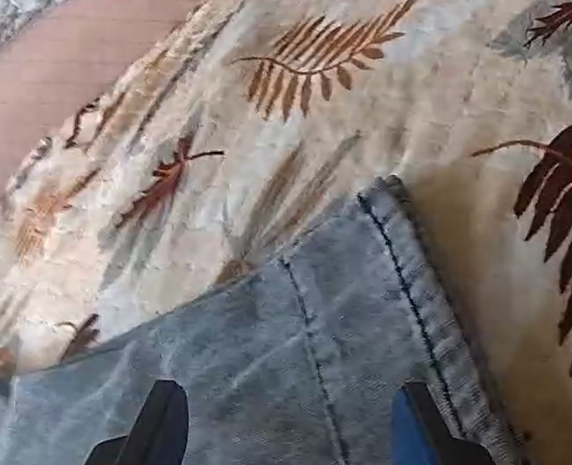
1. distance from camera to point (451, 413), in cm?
Roughly 17.8 cm from the viewpoint.
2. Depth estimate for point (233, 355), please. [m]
Roughly 0.265 m from the viewpoint.
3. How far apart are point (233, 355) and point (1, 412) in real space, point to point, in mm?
It's about 251 mm.
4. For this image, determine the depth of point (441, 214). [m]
Maybe 0.248 m.
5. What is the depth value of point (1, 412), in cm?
37.9 cm from the camera.
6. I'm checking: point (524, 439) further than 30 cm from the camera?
No.
